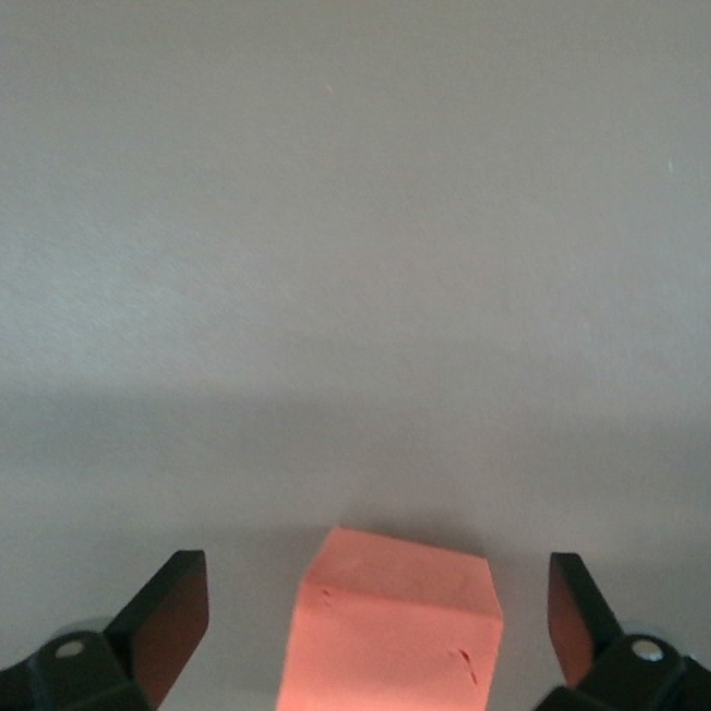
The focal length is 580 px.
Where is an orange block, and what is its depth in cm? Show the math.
Pixel: (392, 626)
Opposite edges: (291, 620), (496, 658)
Size in pixels = sqrt((496 - 291)^2 + (658 - 620)^2) = 208 px
True size ≈ 5.9 cm
Distance from the camera = focal length * true size / size in pixels = 580 * 5.9 / 208 = 16.5 cm
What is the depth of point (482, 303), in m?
0.229
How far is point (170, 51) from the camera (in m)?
0.234
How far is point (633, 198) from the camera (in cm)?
22.7
